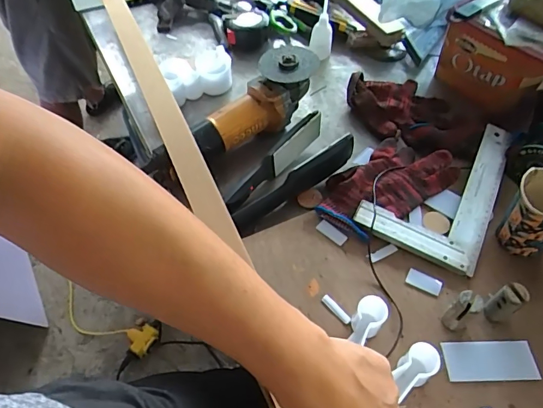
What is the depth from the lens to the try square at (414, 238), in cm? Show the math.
Opposite edges: (492, 124), (431, 261)
Real size across the line of sight ≈ 20.2 cm
Apparent size = √((492 − 431)² + (261 − 124)²) = 150 px
Focal length ≈ 420 px
Depth = focal length × real size / apparent size = 420 × 20.2 / 150 = 56.6 cm
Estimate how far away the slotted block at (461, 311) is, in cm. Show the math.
Opposite edges: (477, 294), (448, 330)
Real size across the line of sight ≈ 4.8 cm
Apparent size = √((477 − 448)² + (330 − 294)²) = 46 px
Depth = focal length × real size / apparent size = 420 × 4.8 / 46 = 43.8 cm
